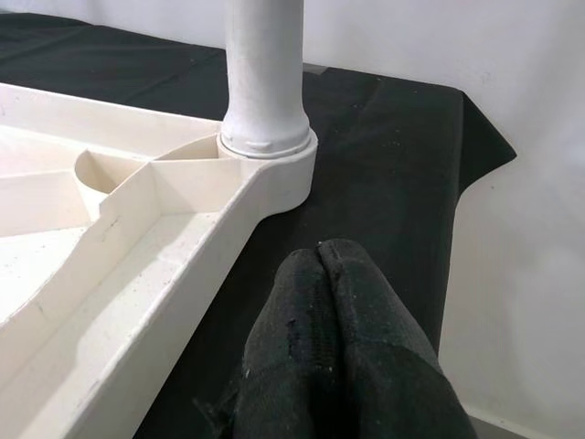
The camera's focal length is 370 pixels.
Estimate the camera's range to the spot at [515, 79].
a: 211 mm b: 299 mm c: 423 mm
c: 423 mm
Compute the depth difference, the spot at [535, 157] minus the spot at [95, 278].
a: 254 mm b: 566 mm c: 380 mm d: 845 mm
a: 254 mm
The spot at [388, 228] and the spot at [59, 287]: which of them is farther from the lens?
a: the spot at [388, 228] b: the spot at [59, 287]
a: the spot at [388, 228]
